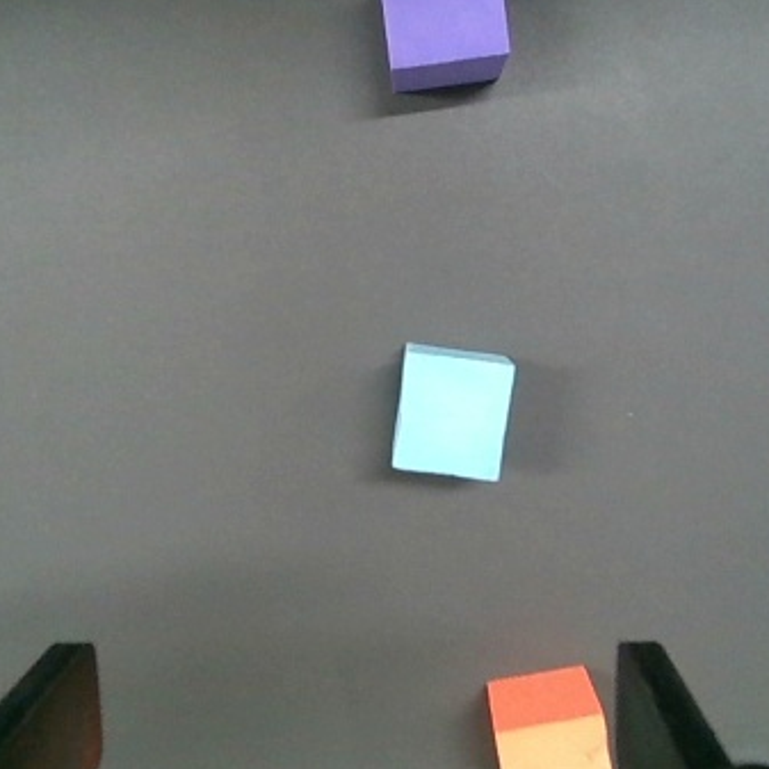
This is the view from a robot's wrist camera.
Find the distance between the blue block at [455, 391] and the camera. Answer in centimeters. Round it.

49 cm from the camera.

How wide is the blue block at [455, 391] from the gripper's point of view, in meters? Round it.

Close to 0.06 m.

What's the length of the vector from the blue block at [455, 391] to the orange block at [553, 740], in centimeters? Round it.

Around 20 cm, point to point.

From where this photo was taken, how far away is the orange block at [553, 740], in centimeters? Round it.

It's roughly 48 cm from the lens.

